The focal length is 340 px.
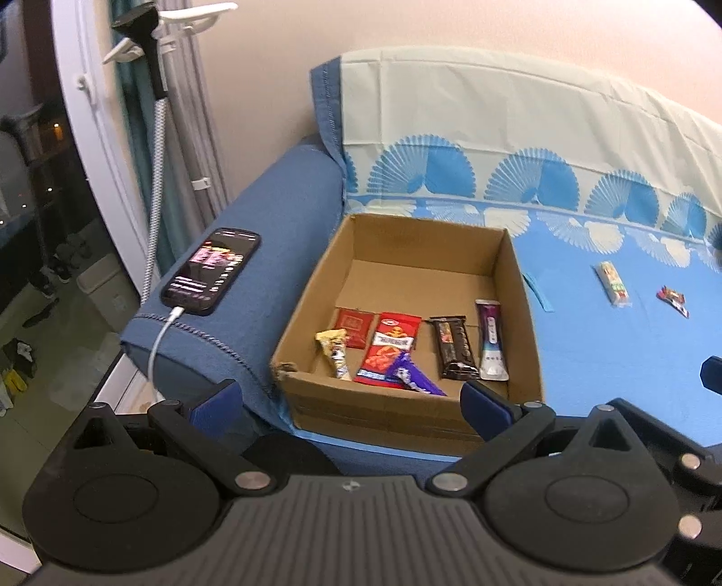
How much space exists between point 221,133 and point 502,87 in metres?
0.876

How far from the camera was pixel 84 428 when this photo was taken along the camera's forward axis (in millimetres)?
68

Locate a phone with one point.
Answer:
(212,270)

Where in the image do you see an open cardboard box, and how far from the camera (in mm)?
[523, 316], 386 mm

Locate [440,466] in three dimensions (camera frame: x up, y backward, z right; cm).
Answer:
(-20.2, -36.6, 10.6)

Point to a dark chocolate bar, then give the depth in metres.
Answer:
(453,347), 0.440 metres

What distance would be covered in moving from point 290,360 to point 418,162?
23.58 inches

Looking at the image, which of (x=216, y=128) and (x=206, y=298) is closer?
(x=206, y=298)

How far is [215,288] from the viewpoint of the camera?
36.8 centimetres

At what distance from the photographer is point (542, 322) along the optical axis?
0.518m

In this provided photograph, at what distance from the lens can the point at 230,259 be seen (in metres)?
0.407

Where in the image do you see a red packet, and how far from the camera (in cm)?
[391, 347], 45.5 cm

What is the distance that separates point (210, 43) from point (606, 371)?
1317 mm

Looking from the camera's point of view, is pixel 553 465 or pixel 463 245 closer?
pixel 553 465

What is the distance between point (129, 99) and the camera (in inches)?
25.03

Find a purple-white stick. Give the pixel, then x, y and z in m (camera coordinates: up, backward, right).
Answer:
[491, 341], at (-0.056, -0.447, 0.195)

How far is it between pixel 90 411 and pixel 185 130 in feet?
2.900

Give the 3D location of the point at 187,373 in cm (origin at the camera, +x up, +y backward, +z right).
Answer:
(-7.5, -31.7, -17.5)

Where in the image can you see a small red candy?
(673, 300)

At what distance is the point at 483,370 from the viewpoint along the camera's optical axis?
0.416 metres

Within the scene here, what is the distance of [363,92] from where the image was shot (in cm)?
68.8

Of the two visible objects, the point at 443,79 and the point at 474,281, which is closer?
the point at 474,281

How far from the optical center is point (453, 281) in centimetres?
56.9
